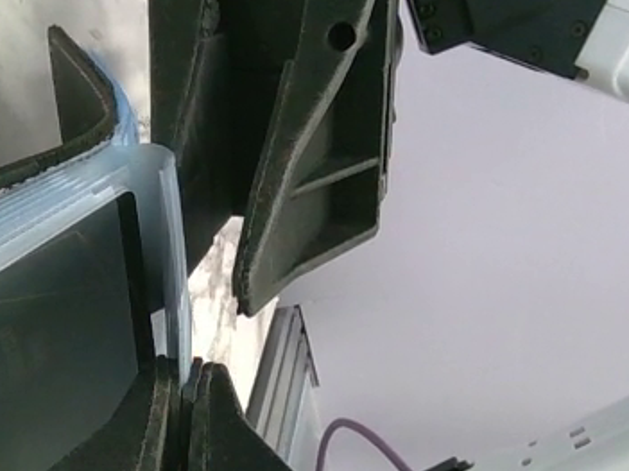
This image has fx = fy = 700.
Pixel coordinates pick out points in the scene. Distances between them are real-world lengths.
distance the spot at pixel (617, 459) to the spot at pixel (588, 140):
13 inches
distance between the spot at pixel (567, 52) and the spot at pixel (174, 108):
7 inches
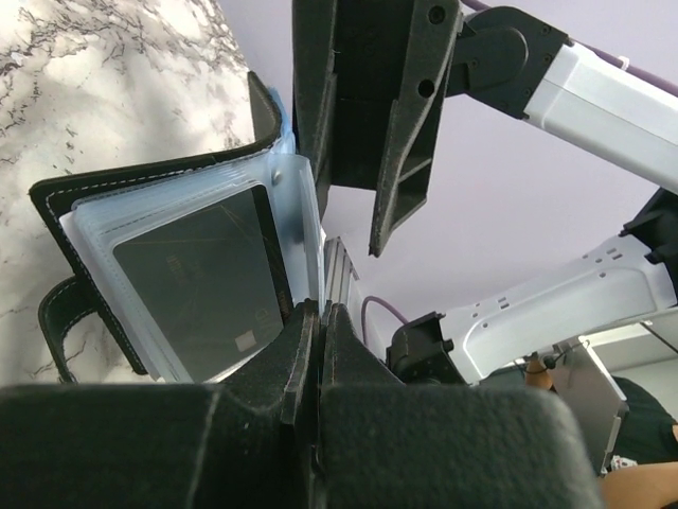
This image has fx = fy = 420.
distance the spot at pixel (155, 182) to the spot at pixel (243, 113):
15 inches
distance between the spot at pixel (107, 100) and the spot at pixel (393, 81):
7 inches
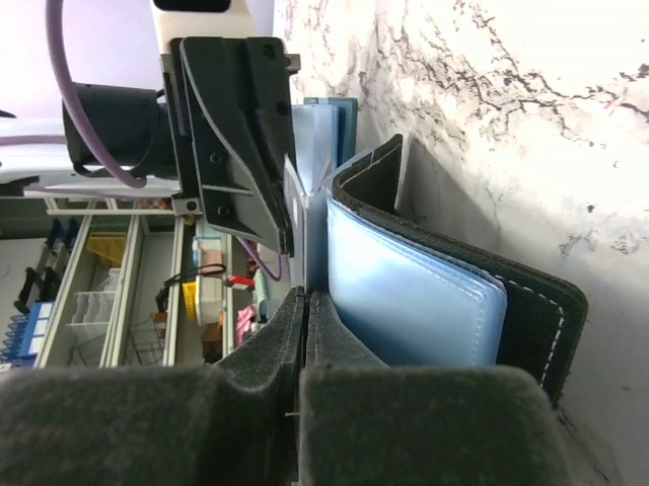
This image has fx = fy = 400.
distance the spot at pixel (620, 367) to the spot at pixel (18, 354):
104 inches
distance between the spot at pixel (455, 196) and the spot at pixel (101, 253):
116 inches
